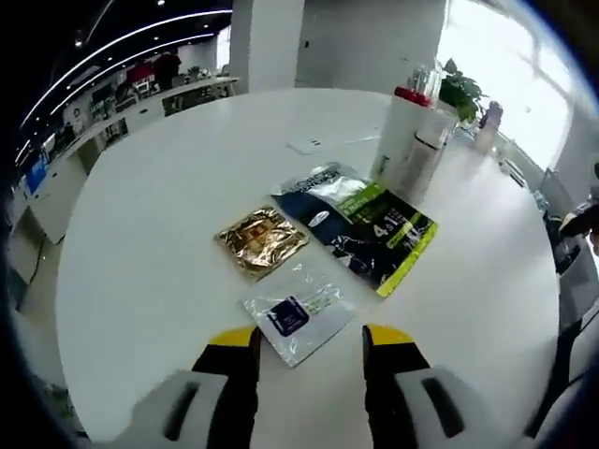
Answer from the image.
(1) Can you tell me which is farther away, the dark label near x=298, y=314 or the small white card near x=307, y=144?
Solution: The small white card is the farther one.
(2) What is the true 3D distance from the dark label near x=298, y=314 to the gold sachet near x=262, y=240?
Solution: I get 70 millimetres.
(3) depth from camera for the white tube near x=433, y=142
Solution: 156 millimetres or so.
